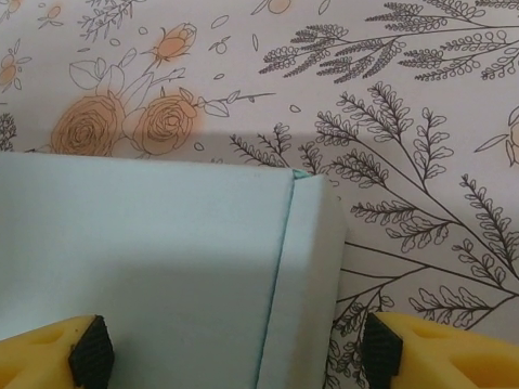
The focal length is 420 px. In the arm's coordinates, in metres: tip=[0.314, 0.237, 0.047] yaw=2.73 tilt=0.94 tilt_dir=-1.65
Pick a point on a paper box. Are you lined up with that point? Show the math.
Paper box: at (208, 264)
Spot straight below the gripper: (237, 334)
Gap right in the picture ~ -0.004 m
Gap up in the picture ~ 0.015 m
Picture right, in the arm's axes = (cos(yaw), sin(yaw)) = (cos(2.73), sin(2.73)) = (-0.916, 0.400)
Picture up, in the arm's axes = (-sin(yaw), cos(yaw)) = (-0.400, -0.916)
Move = gap right * picture right + gap up * picture up = -0.004 * (-0.916, 0.400) + 0.015 * (-0.400, -0.916) = (-0.002, -0.015) m
New position = tip + move = (0.314, 0.237) + (-0.002, -0.015) = (0.312, 0.222) m
Distance to move = sqrt((-0.002)**2 + (-0.015)**2) = 0.015 m
Lined up (within 0.02 m)? 0.015 < 0.02, so yes
